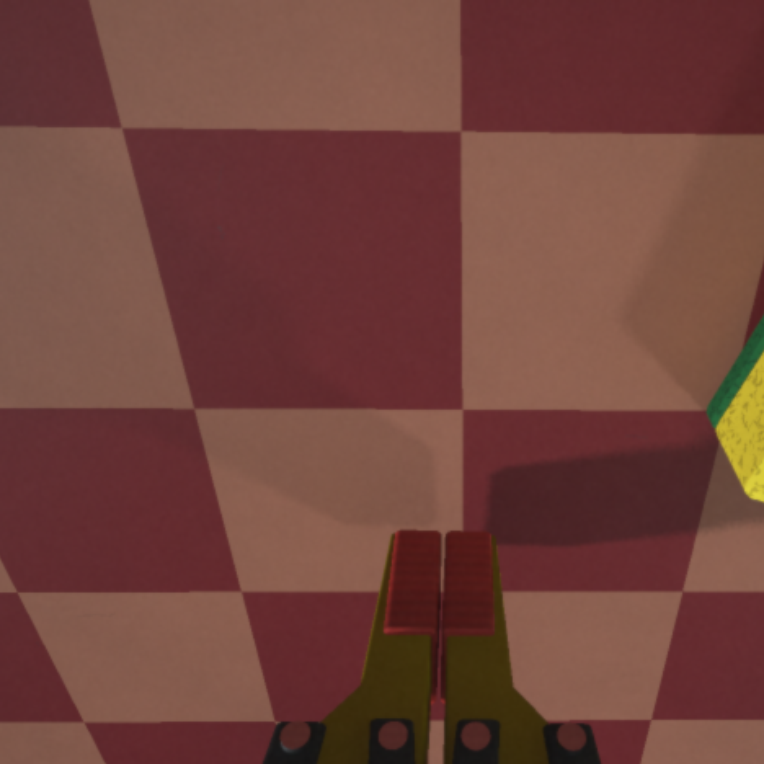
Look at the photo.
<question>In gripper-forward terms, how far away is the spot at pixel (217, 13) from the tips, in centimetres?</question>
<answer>Around 1.8 centimetres forward.</answer>
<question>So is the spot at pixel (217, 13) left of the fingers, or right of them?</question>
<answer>Pretty sure it's left.</answer>
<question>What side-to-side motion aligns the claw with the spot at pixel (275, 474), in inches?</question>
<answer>Just about 1.5 inches to the left.</answer>
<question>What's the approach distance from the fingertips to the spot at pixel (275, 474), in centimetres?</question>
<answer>Around 1.6 centimetres forward.</answer>
